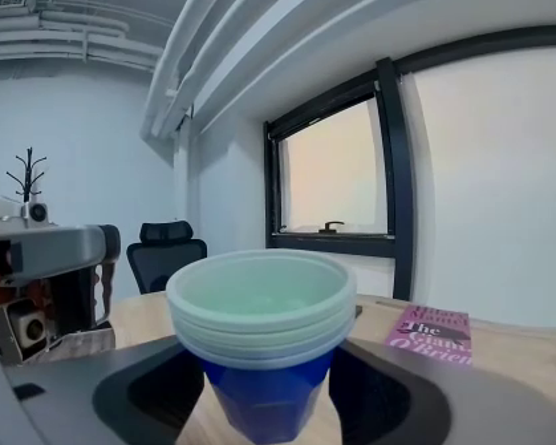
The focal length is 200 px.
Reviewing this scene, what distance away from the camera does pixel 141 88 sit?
1838mm

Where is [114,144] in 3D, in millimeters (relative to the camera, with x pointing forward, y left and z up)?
(1665, 1705, 860)

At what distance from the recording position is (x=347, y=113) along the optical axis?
1083mm

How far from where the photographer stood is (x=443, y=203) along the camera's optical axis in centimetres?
73.8

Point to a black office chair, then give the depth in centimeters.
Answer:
[157,251], 112.2 centimeters

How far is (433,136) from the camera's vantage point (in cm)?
75.3

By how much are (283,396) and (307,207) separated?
51.75 inches

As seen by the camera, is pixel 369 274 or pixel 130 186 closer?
pixel 369 274

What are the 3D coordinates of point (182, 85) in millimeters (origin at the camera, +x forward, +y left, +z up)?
(1212, 679, 1009)

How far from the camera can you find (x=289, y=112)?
134.1 centimetres

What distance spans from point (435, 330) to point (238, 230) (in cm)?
120.4

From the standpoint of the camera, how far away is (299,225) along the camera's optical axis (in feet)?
4.61

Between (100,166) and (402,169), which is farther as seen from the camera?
(100,166)

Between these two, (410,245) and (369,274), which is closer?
(410,245)

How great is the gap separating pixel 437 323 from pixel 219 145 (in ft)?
5.56

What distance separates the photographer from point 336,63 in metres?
0.86

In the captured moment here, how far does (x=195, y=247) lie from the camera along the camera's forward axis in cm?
133.1

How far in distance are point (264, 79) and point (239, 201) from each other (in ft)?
2.69
